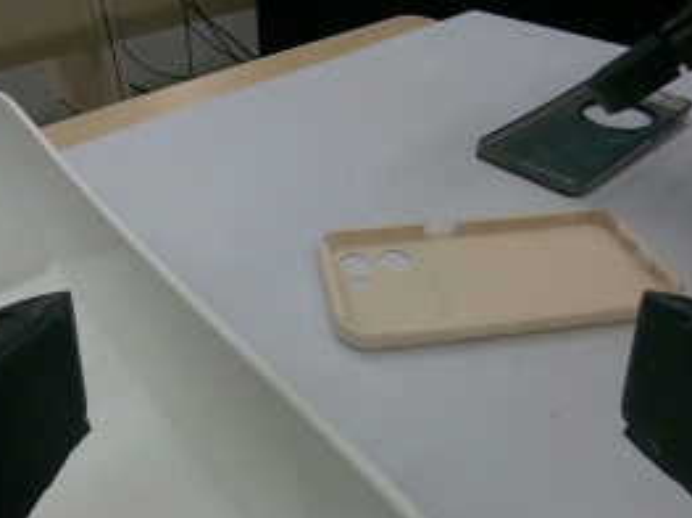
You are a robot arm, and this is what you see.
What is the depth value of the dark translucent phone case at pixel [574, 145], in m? around 0.403 m
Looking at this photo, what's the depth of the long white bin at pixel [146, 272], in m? around 0.160 m
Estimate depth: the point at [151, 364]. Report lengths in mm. around 202 mm
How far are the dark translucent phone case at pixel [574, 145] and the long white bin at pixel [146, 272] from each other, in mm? around 333 mm
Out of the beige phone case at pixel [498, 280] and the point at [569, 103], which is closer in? the beige phone case at pixel [498, 280]
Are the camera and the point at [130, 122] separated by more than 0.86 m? no
